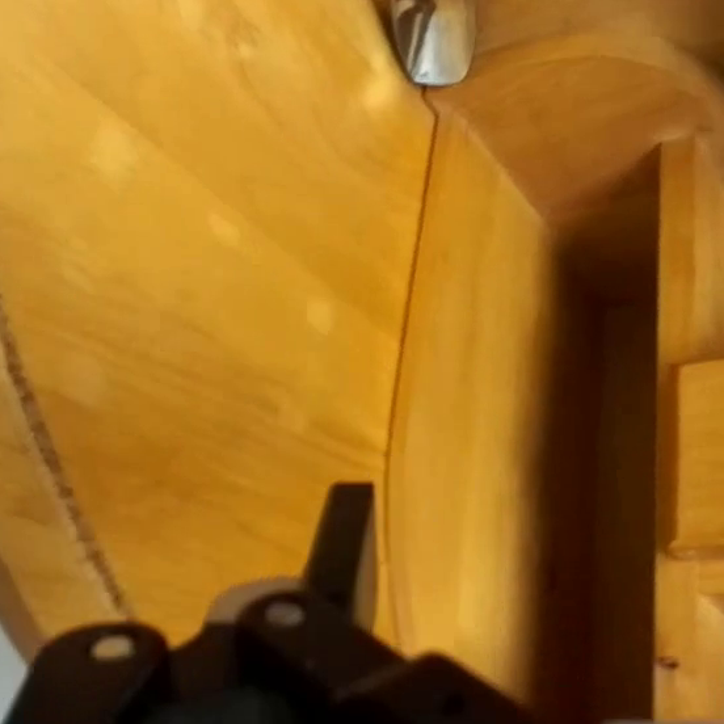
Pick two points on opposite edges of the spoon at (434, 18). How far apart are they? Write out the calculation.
Physical size ~ 3.9 cm
Endpoints: (390, 18), (475, 18)
Size in the image = 475 - 390 = 85 px
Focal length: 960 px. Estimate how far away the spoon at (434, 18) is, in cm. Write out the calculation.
Depth = focal length * physical size / size in the image = 960 * 3.9 / 85 = 44.0 cm
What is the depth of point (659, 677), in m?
0.374
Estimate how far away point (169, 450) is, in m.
0.305
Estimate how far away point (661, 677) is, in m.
0.374
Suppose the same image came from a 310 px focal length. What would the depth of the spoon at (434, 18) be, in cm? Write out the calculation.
Depth = focal length * physical size / size in the image = 310 * 3.9 / 85 = 14.2 cm
